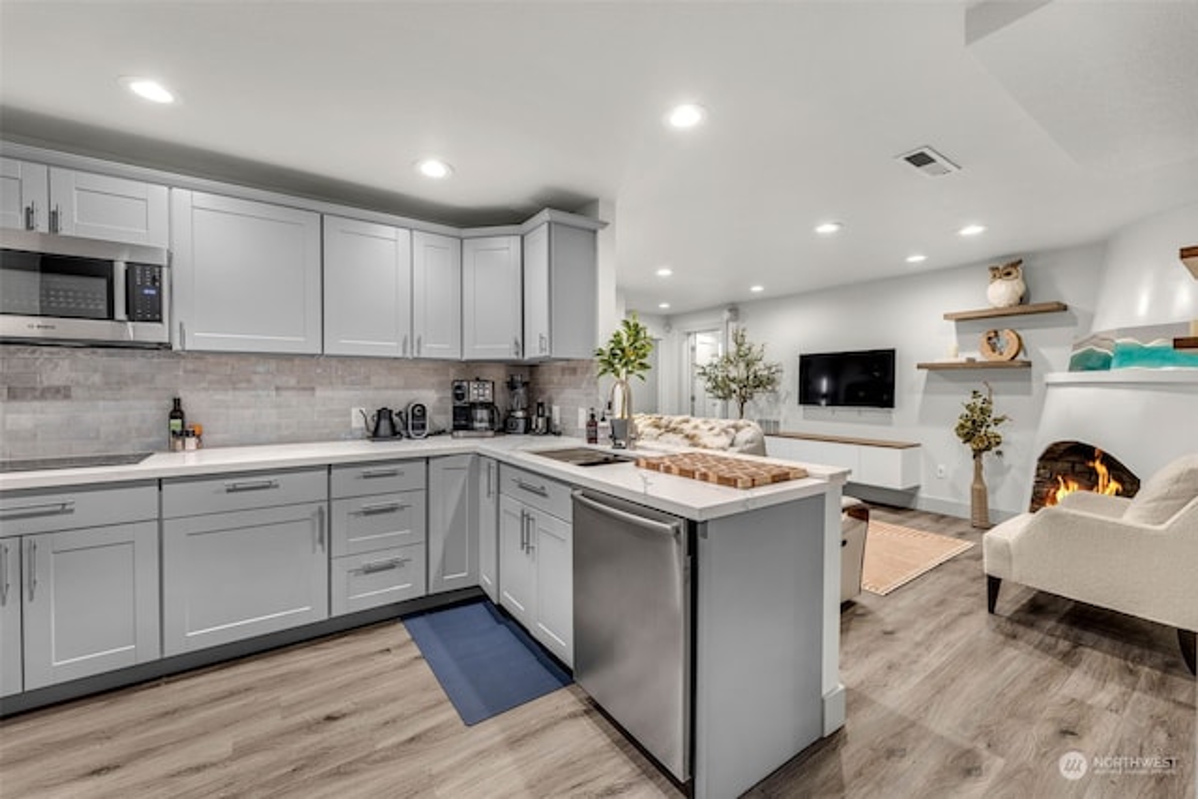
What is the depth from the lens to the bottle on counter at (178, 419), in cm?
253.1
